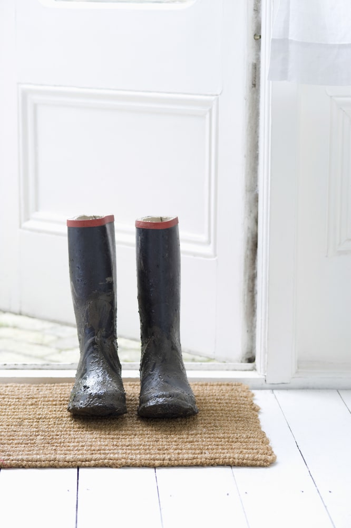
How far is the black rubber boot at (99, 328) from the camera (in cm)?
240.7
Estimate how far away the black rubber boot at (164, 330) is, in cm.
240.6
